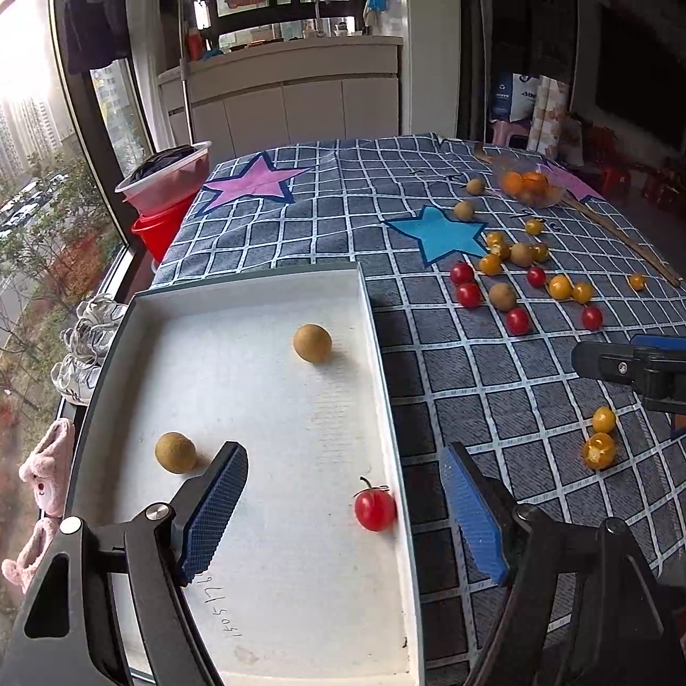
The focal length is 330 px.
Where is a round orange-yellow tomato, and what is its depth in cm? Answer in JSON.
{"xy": [599, 451], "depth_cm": 16.0}
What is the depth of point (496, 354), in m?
0.23
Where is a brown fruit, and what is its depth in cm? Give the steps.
Pixel: (312, 341)
Edge pixels: (294, 334), (330, 352)
Apparent size = sqrt((330 - 294)^2 + (352 - 334)^2) = 40 px
Actual size ≈ 2.8 cm
Distance from the camera = focal length * actual size / apparent size = 330 * 2.8 / 40 = 23.1 cm
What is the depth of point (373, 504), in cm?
15.6
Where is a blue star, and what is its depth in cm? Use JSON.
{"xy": [438, 234], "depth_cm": 33.6}
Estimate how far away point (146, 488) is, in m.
0.18
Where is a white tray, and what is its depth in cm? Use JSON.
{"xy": [317, 596], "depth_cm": 14.1}
